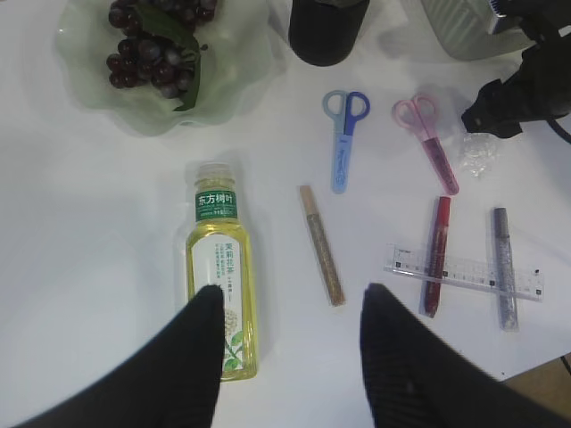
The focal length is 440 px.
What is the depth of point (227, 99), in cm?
47.7
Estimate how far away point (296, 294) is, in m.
0.453
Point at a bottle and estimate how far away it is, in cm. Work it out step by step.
Pixel: (219, 253)
Edge pixels: (187, 274), (252, 269)
Apparent size = √((252 − 187)² + (274 − 269)²) = 65 px
Actual size ≈ 5.8 cm
Distance from the camera = focal length × actual size / apparent size = 440 × 5.8 / 65 = 39.3 cm
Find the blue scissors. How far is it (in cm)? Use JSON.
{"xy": [345, 120], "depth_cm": 49.5}
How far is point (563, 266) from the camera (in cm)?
47.9
